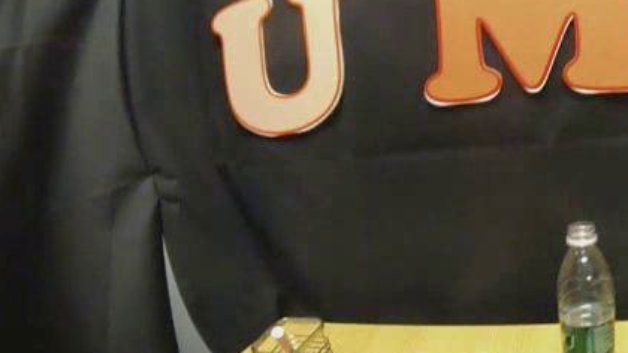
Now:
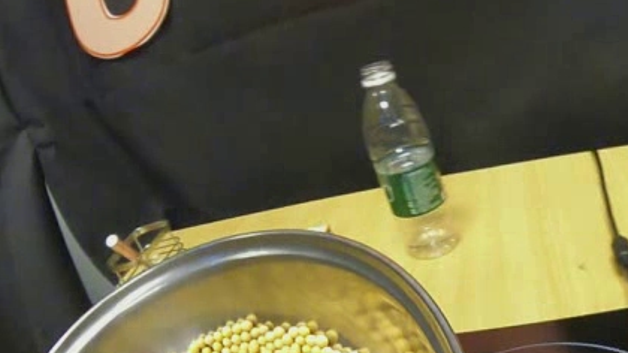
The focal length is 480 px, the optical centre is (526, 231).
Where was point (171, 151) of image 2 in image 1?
[308, 245]
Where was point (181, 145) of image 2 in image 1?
[321, 242]
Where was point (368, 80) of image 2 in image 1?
[572, 238]
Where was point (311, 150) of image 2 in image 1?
[462, 277]
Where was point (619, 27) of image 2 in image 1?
out of view
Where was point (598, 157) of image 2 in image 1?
out of view
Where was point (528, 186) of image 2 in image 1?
out of view
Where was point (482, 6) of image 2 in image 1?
out of view
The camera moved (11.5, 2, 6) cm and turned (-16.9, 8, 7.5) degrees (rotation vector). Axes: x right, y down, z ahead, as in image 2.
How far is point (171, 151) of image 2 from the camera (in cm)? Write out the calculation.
Match in image 1: (308, 245)
Lens distortion: too large to triangulate
Estimated depth ≈ 64.8 cm
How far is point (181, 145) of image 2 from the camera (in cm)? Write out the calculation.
Match in image 1: (321, 242)
Lens distortion: too large to triangulate
Estimated depth ≈ 64.4 cm
